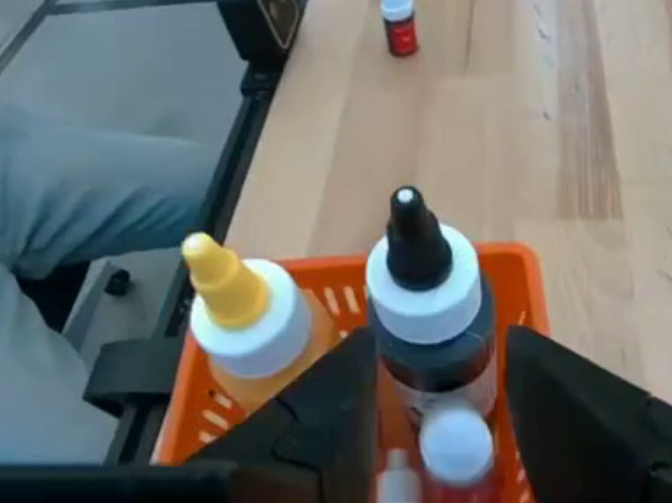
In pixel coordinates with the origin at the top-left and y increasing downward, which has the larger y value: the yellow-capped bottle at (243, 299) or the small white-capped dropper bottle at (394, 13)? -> The yellow-capped bottle.
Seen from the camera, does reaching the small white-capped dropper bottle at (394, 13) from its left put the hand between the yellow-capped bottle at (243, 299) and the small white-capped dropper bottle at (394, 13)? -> Yes.
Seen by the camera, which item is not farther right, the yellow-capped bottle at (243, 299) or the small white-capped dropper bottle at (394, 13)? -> The yellow-capped bottle.
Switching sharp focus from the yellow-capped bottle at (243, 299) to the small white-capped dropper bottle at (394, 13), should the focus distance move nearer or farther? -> Farther.
